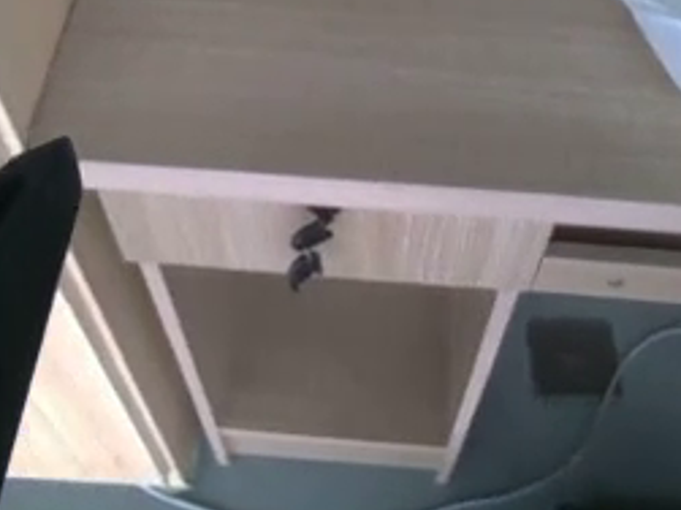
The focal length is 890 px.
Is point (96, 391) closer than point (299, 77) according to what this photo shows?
No

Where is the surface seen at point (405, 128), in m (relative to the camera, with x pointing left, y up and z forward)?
(-0.038, 0.073, 0.522)

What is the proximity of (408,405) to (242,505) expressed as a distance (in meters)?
0.24

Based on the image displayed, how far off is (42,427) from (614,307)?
757 millimetres

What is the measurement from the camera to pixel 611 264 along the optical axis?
0.59 m

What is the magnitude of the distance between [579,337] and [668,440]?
0.549 ft

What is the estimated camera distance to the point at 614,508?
43.64 inches

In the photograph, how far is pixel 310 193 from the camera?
1.679 feet

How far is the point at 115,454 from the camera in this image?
961mm

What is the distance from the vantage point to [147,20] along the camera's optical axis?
22.09 inches

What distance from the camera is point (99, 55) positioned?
1.789 feet

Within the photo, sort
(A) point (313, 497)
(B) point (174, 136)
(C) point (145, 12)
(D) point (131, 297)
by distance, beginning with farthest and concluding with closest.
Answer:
(A) point (313, 497), (D) point (131, 297), (C) point (145, 12), (B) point (174, 136)

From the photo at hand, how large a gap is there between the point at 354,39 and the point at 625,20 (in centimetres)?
17.6

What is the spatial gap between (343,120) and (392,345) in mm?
603

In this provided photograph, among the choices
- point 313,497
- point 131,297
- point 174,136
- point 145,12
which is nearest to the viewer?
point 174,136

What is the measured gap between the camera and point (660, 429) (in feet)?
3.79

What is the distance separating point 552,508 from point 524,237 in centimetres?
64.4

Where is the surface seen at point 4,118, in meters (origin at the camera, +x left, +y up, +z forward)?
(0.182, 0.074, 0.483)

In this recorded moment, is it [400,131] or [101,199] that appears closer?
[400,131]

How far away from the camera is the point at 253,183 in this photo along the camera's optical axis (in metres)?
0.51

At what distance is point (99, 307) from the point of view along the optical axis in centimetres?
68.5

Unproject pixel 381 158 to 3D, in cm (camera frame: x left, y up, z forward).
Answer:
(-2.3, 5.5, 51.1)

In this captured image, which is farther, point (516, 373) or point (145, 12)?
point (516, 373)
